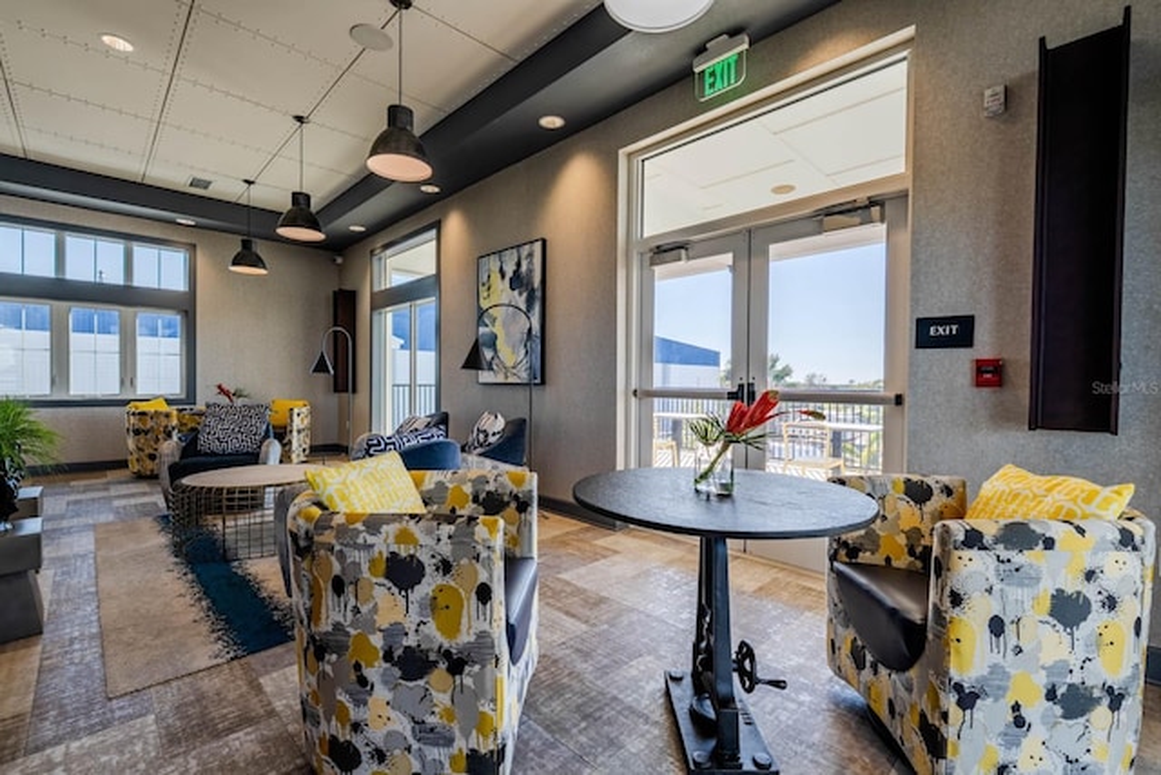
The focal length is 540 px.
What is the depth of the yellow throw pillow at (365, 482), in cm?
175.1
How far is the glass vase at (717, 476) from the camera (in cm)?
184.5
